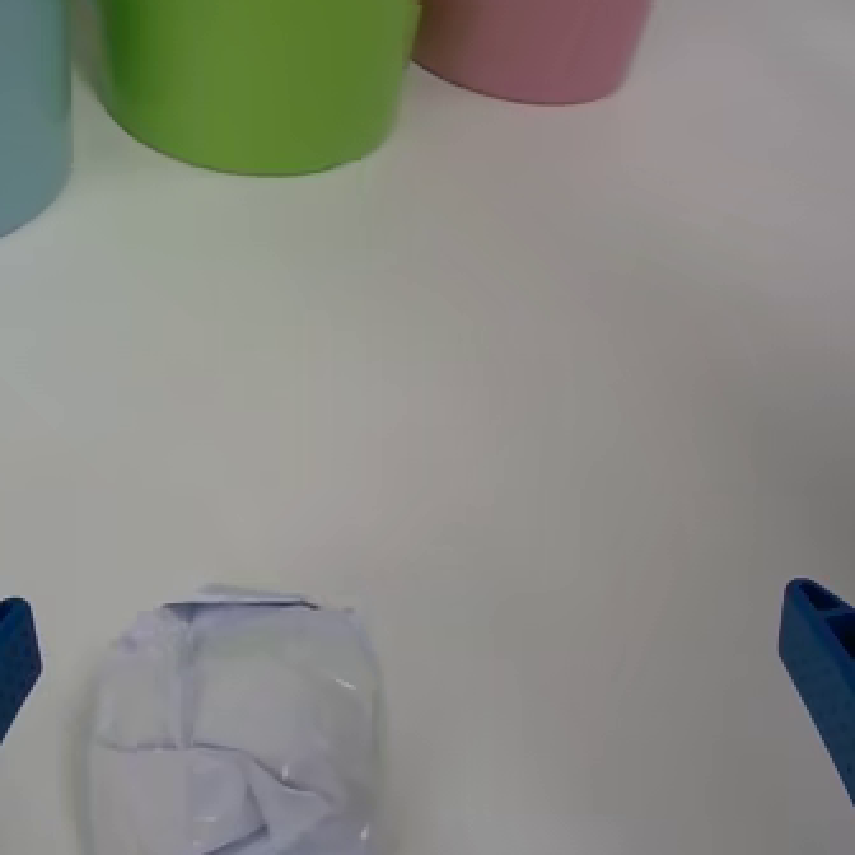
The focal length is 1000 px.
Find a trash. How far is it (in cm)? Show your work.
Position in the image: (232, 774)
Opposite edges: (87, 758), (378, 785)
Apparent size = √((378 - 87)² + (785 - 758)²) = 292 px
True size ≈ 6.6 cm
Depth = focal length × true size / apparent size = 1000 × 6.6 / 292 = 22.6 cm
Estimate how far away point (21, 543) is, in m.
0.299
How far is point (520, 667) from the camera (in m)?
0.290
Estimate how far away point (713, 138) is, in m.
0.563
